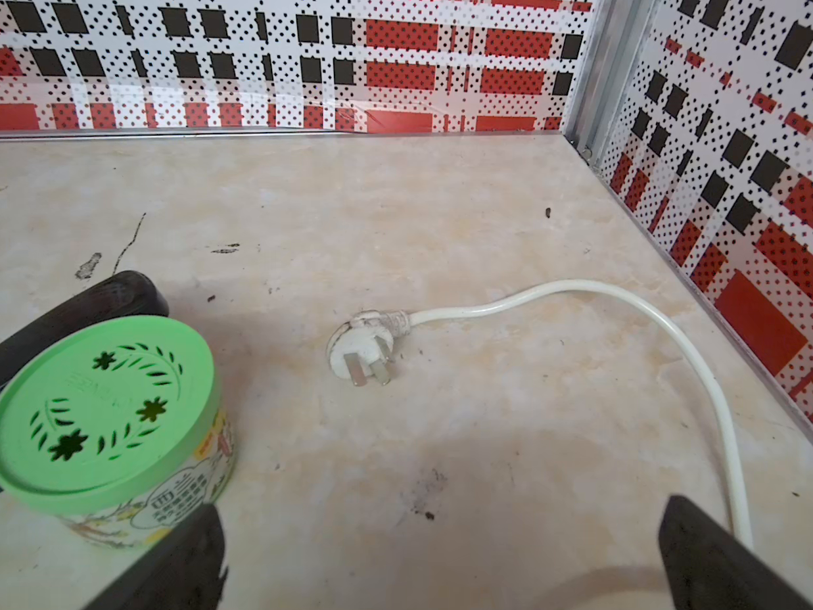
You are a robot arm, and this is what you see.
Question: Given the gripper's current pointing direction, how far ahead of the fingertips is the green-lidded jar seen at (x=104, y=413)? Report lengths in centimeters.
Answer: 5.4 centimeters

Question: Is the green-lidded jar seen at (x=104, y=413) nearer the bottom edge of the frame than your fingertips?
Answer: no

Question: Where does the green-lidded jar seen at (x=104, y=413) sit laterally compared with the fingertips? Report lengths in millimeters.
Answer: 111 millimeters left

